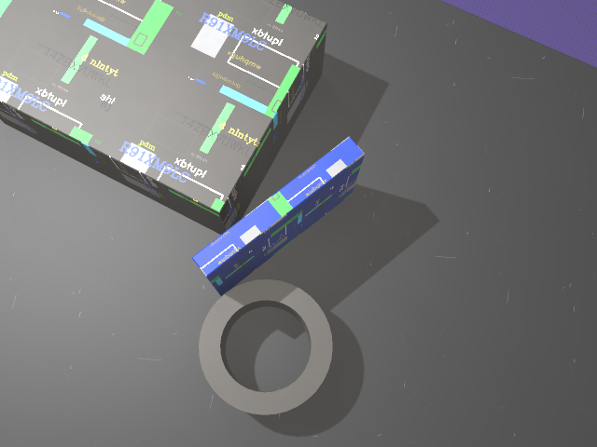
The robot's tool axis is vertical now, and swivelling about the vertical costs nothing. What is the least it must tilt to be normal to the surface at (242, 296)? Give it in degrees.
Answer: 0°
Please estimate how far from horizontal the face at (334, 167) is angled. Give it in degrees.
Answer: 0°
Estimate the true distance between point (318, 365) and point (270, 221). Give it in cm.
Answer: 13cm
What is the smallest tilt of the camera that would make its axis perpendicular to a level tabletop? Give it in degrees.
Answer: 14°
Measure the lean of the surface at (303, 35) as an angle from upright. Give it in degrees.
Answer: 90°
